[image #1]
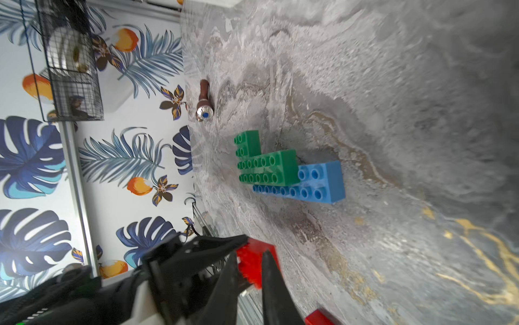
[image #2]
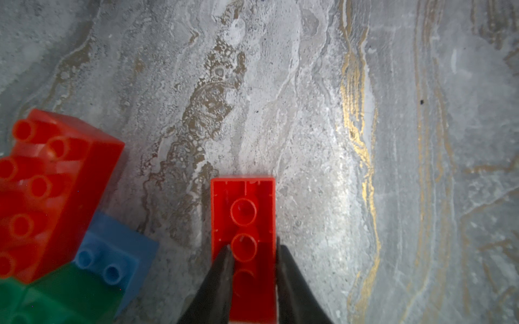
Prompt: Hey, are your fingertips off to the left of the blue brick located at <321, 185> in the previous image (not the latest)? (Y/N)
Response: Y

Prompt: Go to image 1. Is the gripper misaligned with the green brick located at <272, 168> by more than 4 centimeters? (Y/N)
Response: N

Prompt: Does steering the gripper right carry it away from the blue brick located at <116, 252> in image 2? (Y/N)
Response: Y

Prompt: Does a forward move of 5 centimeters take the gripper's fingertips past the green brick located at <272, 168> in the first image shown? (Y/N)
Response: N

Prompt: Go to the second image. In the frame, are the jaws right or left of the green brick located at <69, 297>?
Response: right

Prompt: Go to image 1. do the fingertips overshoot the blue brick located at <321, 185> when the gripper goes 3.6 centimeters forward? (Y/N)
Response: N

